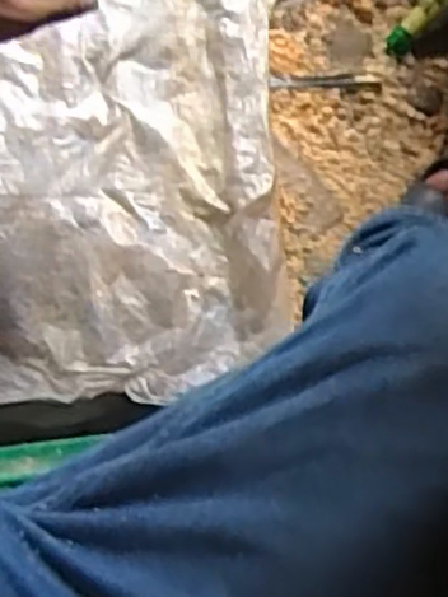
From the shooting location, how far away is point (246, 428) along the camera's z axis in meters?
0.465

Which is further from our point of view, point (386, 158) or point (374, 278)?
point (386, 158)

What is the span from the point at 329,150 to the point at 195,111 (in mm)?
274

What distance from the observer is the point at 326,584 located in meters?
0.423

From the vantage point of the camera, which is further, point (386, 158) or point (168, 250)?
point (386, 158)

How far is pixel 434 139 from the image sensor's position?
39.79 inches

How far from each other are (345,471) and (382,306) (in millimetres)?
82

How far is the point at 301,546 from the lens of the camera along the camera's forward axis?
1.405 feet

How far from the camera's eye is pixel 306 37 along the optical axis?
1051 mm

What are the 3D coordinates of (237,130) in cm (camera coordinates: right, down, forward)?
(1.2, -14.5, 75.9)

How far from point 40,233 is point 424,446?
0.422 m

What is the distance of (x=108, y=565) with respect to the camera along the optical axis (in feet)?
1.564

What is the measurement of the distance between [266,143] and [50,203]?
189mm

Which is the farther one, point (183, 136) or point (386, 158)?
point (386, 158)

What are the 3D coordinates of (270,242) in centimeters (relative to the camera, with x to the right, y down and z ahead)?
(3.8, -4.6, 72.5)

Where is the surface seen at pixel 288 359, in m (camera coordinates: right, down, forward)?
(0.034, 0.031, 0.474)

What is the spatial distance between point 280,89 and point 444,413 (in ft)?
2.232

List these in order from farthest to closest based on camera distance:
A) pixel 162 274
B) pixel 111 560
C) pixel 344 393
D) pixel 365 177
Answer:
pixel 365 177 → pixel 162 274 → pixel 111 560 → pixel 344 393

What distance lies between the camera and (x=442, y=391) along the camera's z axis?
415mm

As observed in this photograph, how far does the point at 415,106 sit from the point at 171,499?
2.253 feet

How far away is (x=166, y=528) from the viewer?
473 millimetres

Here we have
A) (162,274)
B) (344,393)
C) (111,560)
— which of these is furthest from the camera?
(162,274)

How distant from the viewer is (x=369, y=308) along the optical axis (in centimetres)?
45.1
